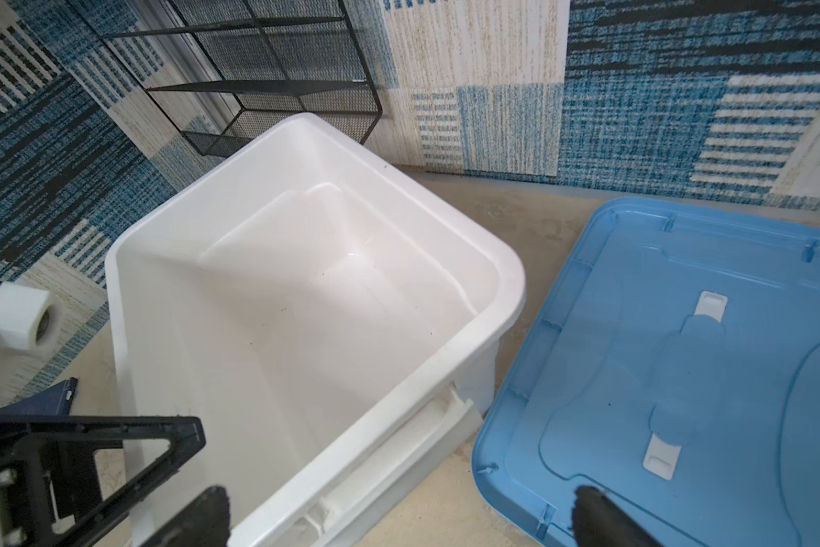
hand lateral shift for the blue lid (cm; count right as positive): 26.1
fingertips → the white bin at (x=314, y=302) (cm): 37.6
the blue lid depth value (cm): 29.0
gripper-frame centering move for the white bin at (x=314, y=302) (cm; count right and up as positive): [-10.5, -10.7]
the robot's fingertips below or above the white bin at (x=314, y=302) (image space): below
